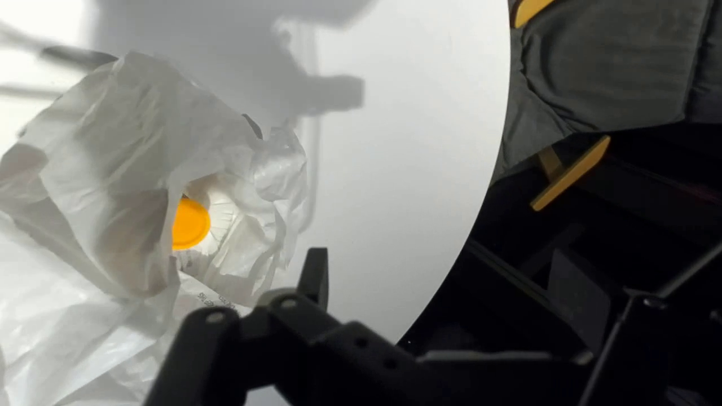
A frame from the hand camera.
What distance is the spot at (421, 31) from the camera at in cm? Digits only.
52.0
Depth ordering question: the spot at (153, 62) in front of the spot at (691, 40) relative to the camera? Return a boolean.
true
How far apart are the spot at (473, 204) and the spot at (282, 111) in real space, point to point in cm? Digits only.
45.7
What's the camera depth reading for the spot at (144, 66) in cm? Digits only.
33.2
